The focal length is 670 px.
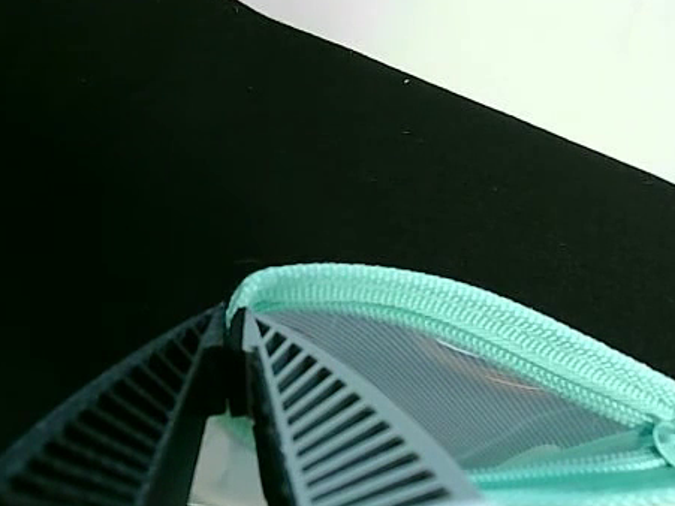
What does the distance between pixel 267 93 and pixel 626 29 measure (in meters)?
0.15

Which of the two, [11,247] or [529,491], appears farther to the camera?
[11,247]

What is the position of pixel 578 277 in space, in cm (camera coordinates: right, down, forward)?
(8.8, 0.9, 25.7)

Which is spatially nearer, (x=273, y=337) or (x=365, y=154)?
(x=273, y=337)

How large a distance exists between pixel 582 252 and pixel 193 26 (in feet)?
0.54

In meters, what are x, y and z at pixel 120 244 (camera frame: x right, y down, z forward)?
(-0.074, -0.003, 0.225)

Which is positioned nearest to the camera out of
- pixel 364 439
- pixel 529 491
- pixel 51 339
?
pixel 364 439

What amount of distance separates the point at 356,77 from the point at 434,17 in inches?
1.58

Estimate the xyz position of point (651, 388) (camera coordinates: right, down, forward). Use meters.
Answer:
(0.075, 0.032, 0.170)

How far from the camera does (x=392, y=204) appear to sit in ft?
0.81

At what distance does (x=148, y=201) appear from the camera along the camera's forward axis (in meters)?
0.23

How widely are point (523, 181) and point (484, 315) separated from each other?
0.333 feet

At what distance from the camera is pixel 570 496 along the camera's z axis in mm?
157

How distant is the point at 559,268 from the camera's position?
25.6 cm

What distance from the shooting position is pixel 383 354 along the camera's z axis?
172 mm

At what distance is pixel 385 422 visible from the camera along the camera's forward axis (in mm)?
102

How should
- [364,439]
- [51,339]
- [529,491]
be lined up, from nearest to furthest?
[364,439]
[529,491]
[51,339]

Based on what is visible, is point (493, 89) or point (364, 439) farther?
point (493, 89)

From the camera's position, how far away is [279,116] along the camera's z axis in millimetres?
241

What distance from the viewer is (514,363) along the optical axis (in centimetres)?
17.2

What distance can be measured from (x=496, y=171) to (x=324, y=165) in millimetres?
65

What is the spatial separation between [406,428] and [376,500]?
14mm

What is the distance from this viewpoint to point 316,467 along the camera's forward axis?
0.308 feet
